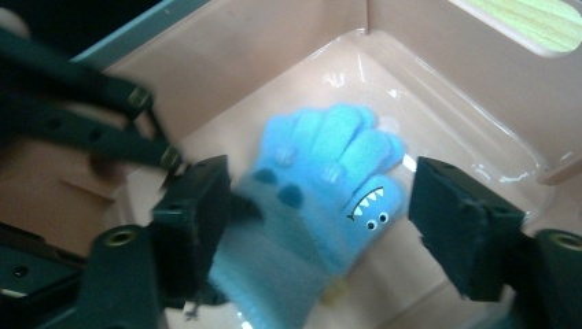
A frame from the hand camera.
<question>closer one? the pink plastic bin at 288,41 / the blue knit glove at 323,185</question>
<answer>The blue knit glove</answer>
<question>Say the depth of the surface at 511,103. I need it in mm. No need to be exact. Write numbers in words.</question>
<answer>One hundred fifty-nine millimetres</answer>
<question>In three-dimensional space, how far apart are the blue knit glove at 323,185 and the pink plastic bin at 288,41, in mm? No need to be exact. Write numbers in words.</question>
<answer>One hundred thirteen millimetres</answer>
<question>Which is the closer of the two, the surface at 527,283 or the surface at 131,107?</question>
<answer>The surface at 527,283</answer>
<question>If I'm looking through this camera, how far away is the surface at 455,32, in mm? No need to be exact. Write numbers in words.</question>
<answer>One hundred sixty-five millimetres</answer>
